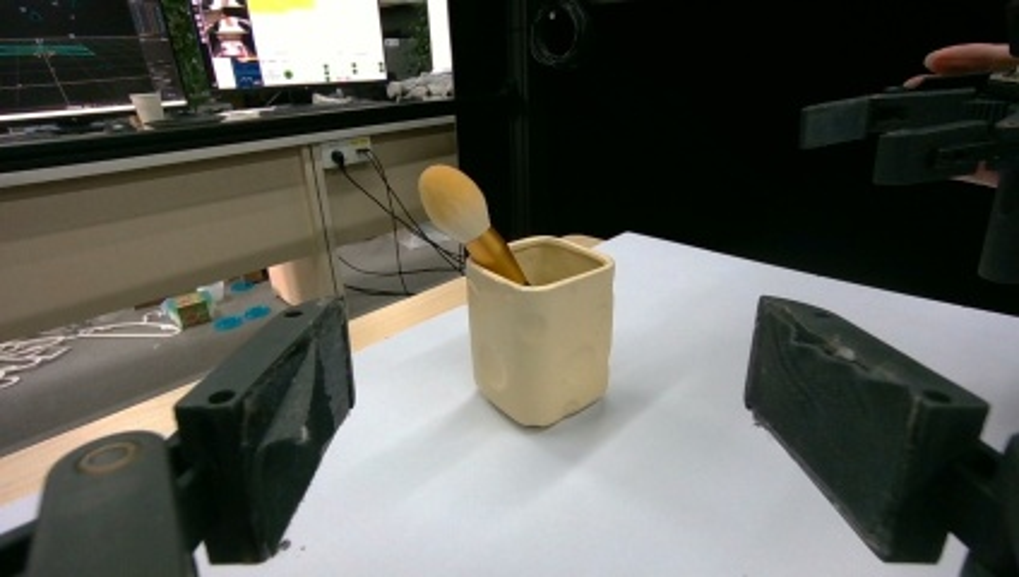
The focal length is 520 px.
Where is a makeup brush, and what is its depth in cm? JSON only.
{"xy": [455, 203], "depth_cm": 32.4}
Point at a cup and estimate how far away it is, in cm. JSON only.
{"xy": [541, 320], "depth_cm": 32.2}
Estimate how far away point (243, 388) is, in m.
0.07
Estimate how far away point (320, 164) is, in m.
1.57
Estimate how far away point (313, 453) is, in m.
0.08
